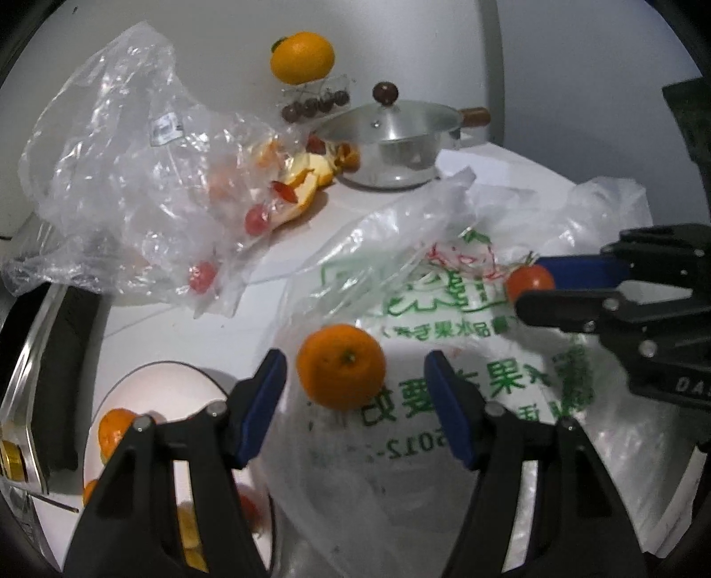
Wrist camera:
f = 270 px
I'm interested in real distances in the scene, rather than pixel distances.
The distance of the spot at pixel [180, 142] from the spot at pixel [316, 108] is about 24.0 cm.
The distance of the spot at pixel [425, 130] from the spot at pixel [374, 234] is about 18.8 cm.
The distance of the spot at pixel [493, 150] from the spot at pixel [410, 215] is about 27.4 cm.
